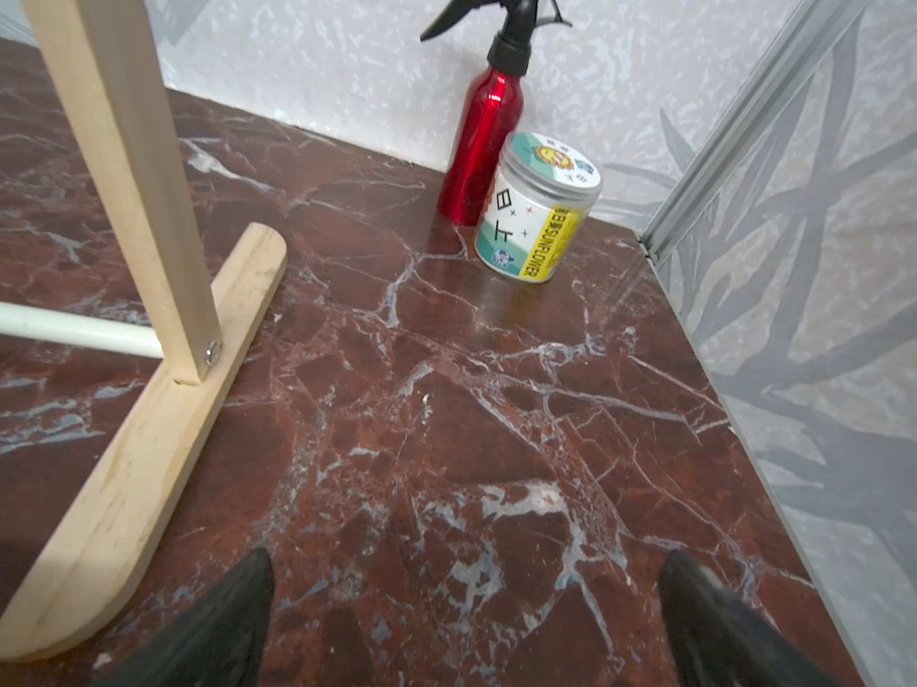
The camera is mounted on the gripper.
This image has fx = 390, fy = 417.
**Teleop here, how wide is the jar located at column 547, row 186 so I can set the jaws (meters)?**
about 0.076m

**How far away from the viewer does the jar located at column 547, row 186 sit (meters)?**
about 0.280m

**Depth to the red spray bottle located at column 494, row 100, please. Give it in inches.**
about 11.8in

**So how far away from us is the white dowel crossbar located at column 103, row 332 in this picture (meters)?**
about 0.178m

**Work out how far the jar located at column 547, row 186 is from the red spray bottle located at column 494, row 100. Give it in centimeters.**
about 8.1cm

